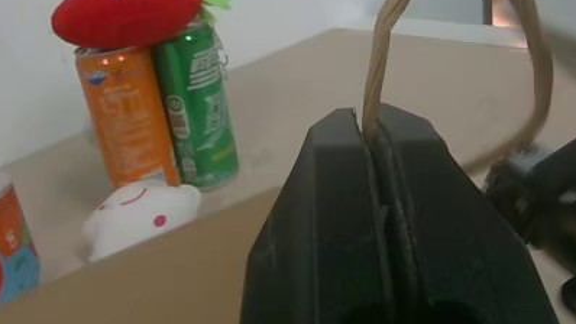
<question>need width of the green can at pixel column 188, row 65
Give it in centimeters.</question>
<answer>It measures about 5cm.</answer>
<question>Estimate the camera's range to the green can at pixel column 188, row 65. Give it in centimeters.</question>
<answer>Approximately 48cm.</answer>
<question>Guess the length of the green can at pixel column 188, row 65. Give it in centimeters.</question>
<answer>It comes to about 14cm.</answer>
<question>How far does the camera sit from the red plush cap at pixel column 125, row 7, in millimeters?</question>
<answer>Maybe 430mm.</answer>
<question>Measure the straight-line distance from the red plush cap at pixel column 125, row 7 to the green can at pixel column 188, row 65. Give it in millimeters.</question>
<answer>About 73mm, straight-line.</answer>
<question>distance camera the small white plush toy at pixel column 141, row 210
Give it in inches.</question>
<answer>Looks like 16in.</answer>
